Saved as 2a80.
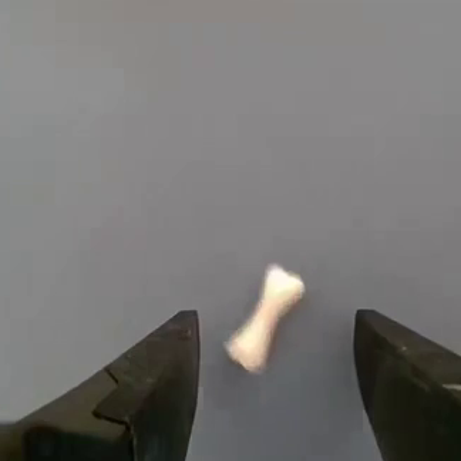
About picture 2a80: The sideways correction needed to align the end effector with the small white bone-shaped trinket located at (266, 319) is 0.3 centimetres to the left.
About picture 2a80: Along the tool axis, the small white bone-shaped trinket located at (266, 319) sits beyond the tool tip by 0.9 centimetres.
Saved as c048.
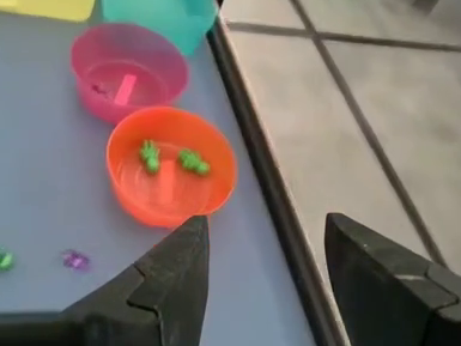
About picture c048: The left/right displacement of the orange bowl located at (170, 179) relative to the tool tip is 6.9 centimetres to the left.
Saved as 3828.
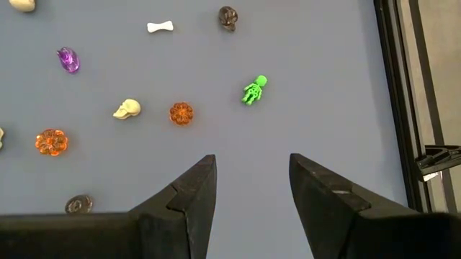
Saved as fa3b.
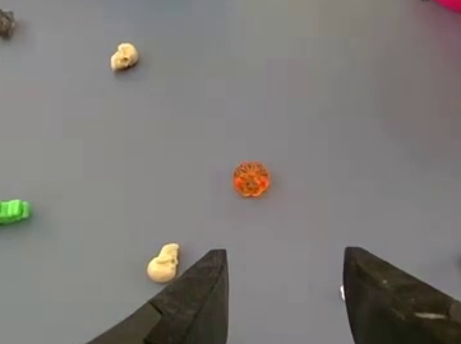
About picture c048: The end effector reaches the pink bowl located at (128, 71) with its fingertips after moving 12.5 centimetres to the left, 0.6 centimetres up and 35.5 centimetres forward.
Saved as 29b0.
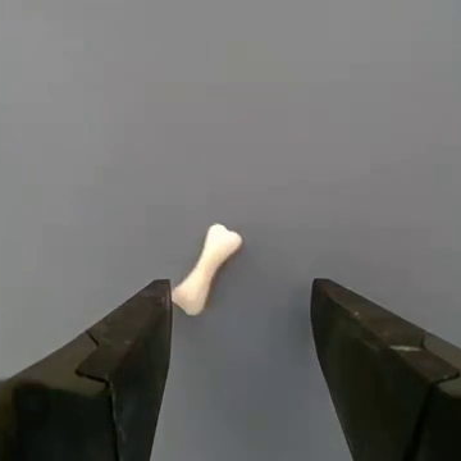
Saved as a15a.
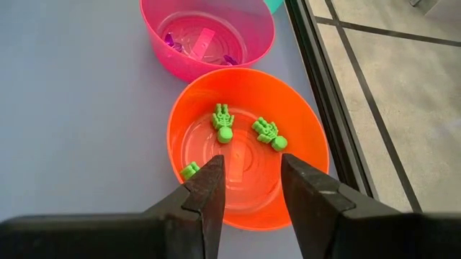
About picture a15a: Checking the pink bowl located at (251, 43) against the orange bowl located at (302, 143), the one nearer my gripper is the orange bowl.
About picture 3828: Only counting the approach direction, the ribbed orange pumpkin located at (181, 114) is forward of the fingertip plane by 12.5 centimetres.
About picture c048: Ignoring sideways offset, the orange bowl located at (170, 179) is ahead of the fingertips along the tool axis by 26.2 centimetres.
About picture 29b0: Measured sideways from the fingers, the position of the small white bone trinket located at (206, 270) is 1.0 centimetres to the left.
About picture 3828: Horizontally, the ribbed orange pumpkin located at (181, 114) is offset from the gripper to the left.
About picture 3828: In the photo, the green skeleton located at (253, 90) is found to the right of the gripper.
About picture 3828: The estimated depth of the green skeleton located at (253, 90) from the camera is 24.7 centimetres.
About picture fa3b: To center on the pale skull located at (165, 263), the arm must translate left.
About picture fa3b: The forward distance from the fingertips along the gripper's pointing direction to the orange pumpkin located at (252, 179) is 15.9 centimetres.
